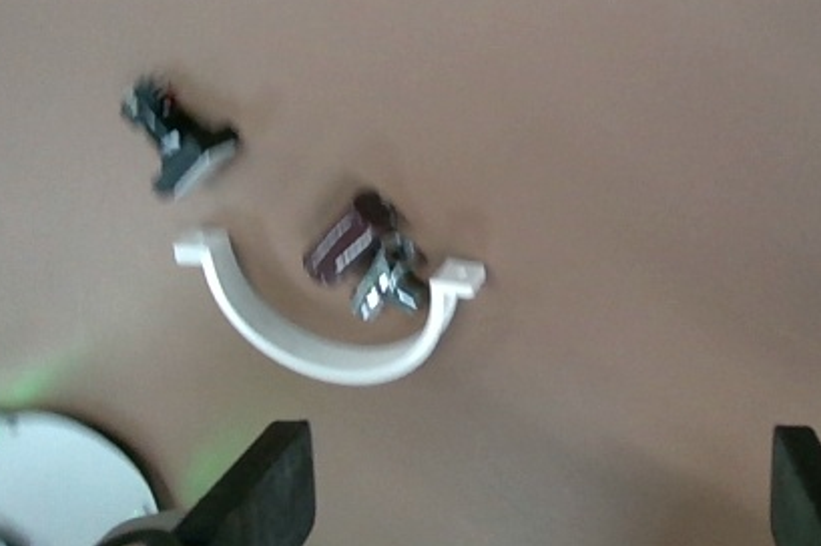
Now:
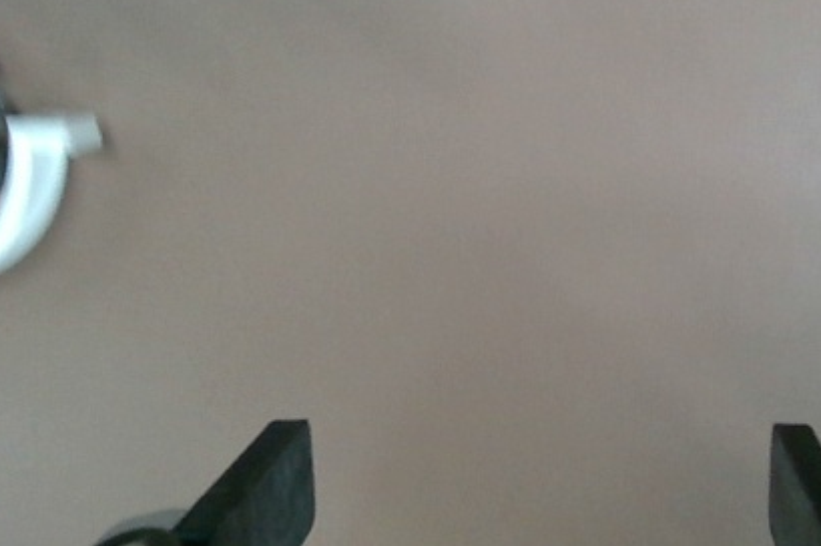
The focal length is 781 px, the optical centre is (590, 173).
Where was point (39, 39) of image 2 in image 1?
[438, 206]
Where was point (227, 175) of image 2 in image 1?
[582, 302]
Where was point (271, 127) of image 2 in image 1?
[617, 270]
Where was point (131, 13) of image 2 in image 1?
[507, 189]
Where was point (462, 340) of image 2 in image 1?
[766, 419]
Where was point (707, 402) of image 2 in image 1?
out of view
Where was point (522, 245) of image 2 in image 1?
out of view
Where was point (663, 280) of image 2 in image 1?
out of view
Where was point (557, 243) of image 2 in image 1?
out of view
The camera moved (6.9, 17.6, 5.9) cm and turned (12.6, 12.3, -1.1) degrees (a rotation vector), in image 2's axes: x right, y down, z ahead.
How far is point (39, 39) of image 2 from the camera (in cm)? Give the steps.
Same point in image 1: (438, 206)
Lens distortion: small
Without the rotation = (438, 206) rotated by (-12.6, -12.3, 1.1) degrees = (241, 387)
Disparity in y = 387 − 39 = 348 px
Pixels from centre = 387 − 173 = 214 px
Depth = (focal length × move down − pixels from centre × move ahead) ÷ disparity = (781 × 17.6 − 214 × 5.9) ÷ 348 = (13745.6 − 1262.6) ÷ 348 = 12483 ÷ 348 = 35.9 cm
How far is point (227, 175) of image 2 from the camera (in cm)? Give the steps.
Same point in image 1: (582, 302)
Lens distortion: small
Without the rotation = (582, 302) rotated by (-12.6, -12.3, 1.1) degrees = (400, 493)
Disparity in y = 493 − 175 = 318 px
Pixels from centre = 493 − 173 = 320 px
Depth = (focal length × move down − pixels from centre × move ahead) ÷ disparity = (781 × 17.6 − 320 × 5.9) ÷ 318 = (13745.6 − 1888) ÷ 318 = 11857.6 ÷ 318 = 37.3 cm
